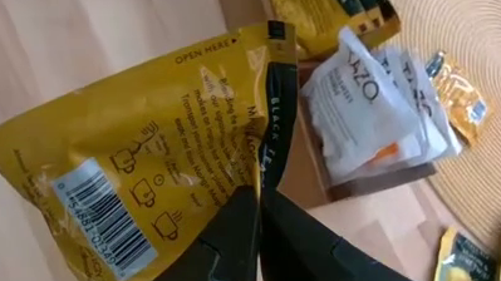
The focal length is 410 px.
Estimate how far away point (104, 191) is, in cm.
11.0
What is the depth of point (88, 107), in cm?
10.7
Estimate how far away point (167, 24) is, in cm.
27.5
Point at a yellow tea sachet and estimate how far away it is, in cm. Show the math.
Position in the image: (462, 102)
Edges: (429, 63), (481, 128)
Size in the image = √((481 − 429)² + (128 − 63)²) = 83 px
Actual size ≈ 7.1 cm
Distance = focal length × actual size / size in the image = 410 × 7.1 / 83 = 35.1 cm
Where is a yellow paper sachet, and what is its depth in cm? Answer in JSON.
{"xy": [128, 156], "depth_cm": 11.0}
